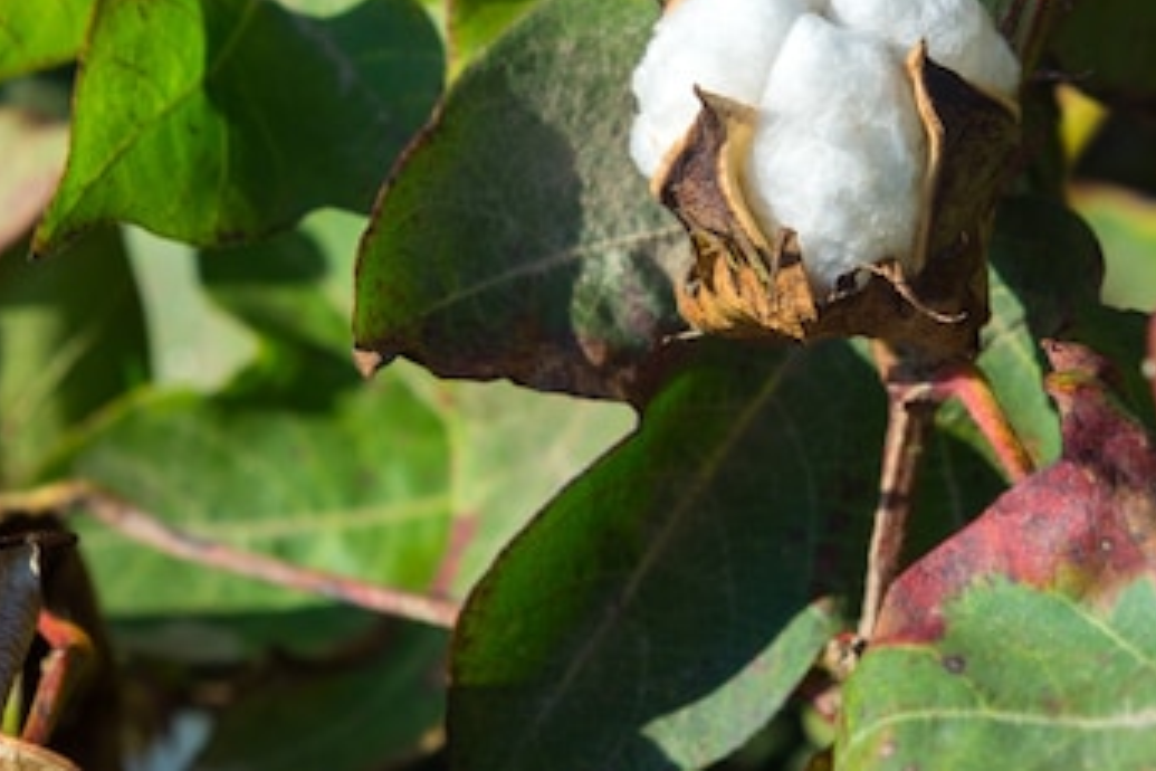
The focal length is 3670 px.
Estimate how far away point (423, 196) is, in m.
0.49
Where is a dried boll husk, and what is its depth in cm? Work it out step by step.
Location: (876, 289)
Opposite edges: (655, 192), (990, 232)
Size in the image = sqrt((990 - 655)^2 + (232 - 192)^2) = 337 px
Physical size: about 4.2 cm
Distance = focal length * physical size / size in the image = 3670 * 4.2 / 337 = 45.7 cm
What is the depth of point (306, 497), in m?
0.65
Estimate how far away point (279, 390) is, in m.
0.66
